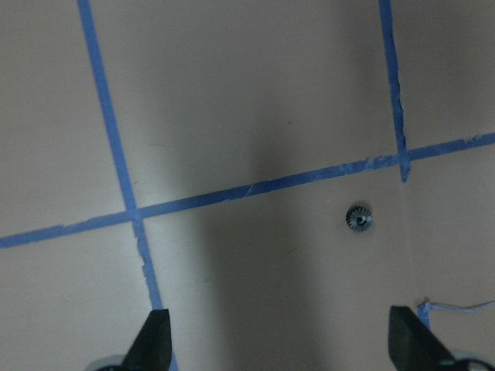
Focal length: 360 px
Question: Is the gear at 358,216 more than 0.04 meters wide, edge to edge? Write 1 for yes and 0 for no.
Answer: 0

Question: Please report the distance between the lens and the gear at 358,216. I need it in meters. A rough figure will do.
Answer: 0.32 meters.

